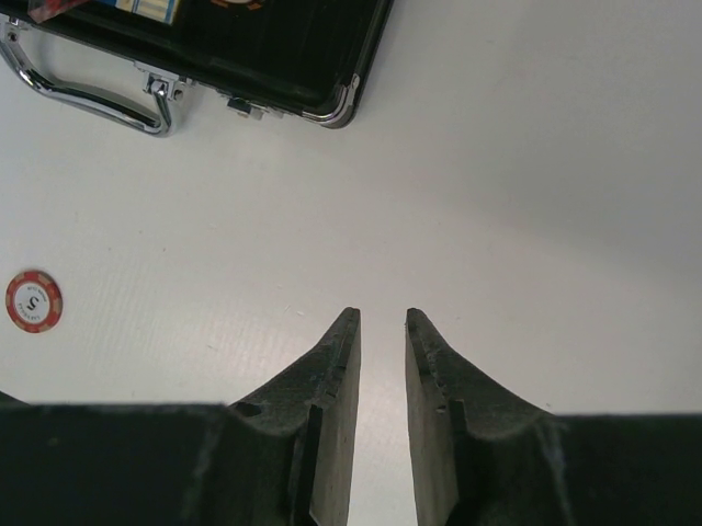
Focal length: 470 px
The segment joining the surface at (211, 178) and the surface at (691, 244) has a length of 25.8 centimetres.
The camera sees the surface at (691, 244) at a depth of 21.9 centimetres.
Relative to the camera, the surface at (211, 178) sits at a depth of 28.0 centimetres.
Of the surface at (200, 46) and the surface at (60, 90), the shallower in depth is the surface at (200, 46).
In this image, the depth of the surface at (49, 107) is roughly 30.2 centimetres.
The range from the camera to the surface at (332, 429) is 7.1 centimetres.
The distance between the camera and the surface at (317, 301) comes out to 27.1 centimetres.
